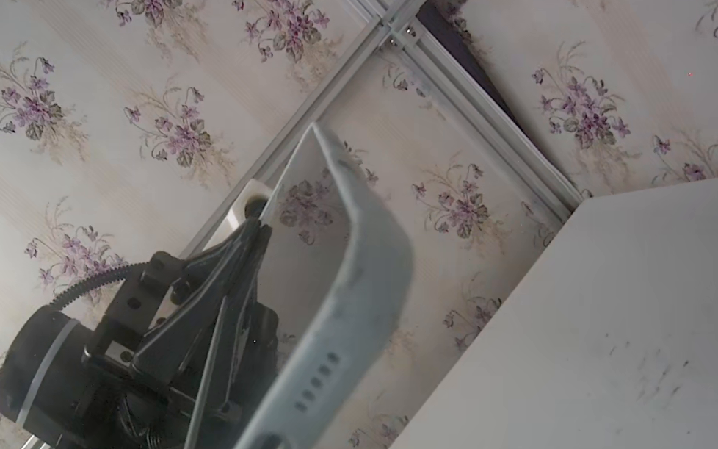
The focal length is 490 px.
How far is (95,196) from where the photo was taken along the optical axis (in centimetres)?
65.6

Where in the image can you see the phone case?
(354, 287)

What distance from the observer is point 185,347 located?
203mm

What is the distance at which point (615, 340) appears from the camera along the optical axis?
58.1cm

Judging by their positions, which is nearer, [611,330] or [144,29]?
[611,330]

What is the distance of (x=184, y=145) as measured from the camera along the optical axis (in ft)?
2.33

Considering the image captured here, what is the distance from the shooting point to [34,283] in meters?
0.61

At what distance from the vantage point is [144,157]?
0.69 m

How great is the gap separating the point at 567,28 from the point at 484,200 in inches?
9.51

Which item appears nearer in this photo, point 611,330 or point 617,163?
point 611,330

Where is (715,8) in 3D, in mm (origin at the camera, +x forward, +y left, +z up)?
(603, -323, 185)

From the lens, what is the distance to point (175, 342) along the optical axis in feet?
0.67

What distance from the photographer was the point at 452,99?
0.83 meters

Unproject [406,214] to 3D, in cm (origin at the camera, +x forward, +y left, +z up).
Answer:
(82.0, -6.4, 1.0)

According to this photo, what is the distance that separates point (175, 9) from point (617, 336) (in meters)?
0.68

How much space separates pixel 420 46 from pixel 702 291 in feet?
1.51

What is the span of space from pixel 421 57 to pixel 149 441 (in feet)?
2.24
